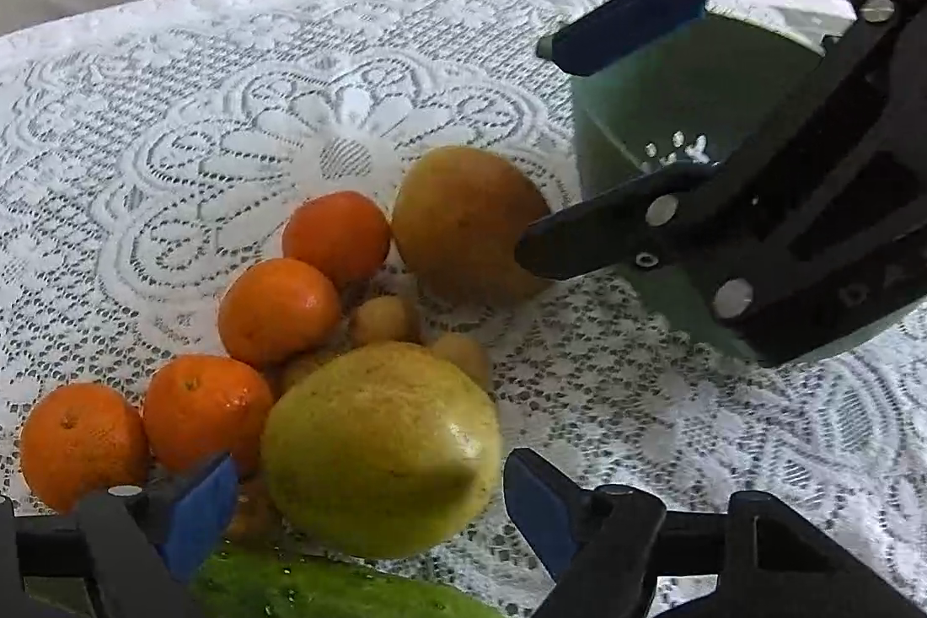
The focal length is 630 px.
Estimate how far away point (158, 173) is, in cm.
32.0
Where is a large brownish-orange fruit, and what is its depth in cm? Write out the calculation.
Location: (462, 203)
Edges: (470, 147), (470, 303)
Span in pixels = 303 - 147 = 156 px
True span ≈ 5.9 cm
Depth = focal length × true span / span in pixels = 630 × 5.9 / 156 = 23.8 cm
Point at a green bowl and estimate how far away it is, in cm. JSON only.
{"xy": [683, 100], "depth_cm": 29.4}
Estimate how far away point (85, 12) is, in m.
0.50
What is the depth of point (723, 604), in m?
0.06
